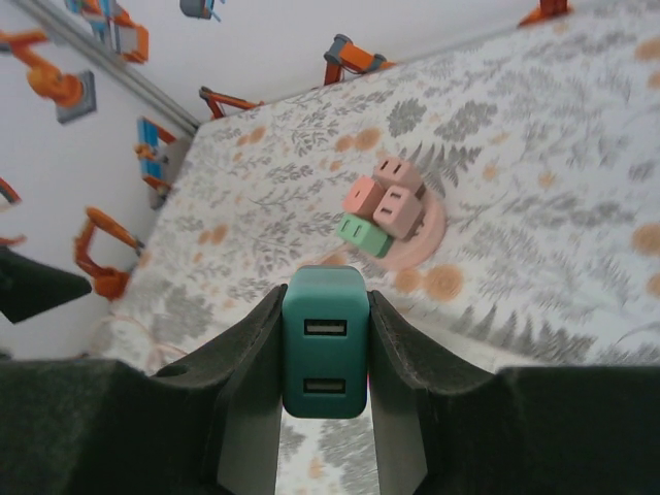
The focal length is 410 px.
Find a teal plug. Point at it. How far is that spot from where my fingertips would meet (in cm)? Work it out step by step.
Where the fingertips would meet: pixel (327, 298), depth ~ 14.9 cm
Teal plug: pixel (356, 231), depth ~ 40.7 cm
Ahead = object depth - fingertip depth = 40.7 - 14.9 = 25.8 cm
Right of the fingertips ~ 2.6 cm
Down from the fingertips ~ -3.4 cm
Distance = sqrt(ahead**2 + right**2 + down**2) = sqrt(25.8**2 + 2.6**2 + (-3.4)**2) = 26.2 cm
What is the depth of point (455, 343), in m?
0.377
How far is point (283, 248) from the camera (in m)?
0.574
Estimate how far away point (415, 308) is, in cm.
41.7
